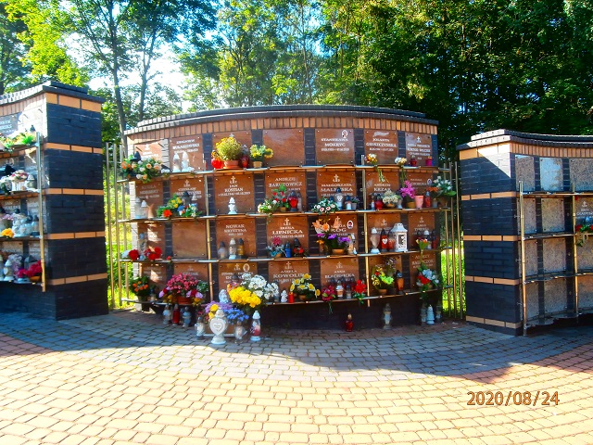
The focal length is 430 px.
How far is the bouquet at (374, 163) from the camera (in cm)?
518.6
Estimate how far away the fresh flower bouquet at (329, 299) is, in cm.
497.9
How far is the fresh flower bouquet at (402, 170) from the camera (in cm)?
533.4
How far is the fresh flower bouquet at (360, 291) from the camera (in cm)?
512.9
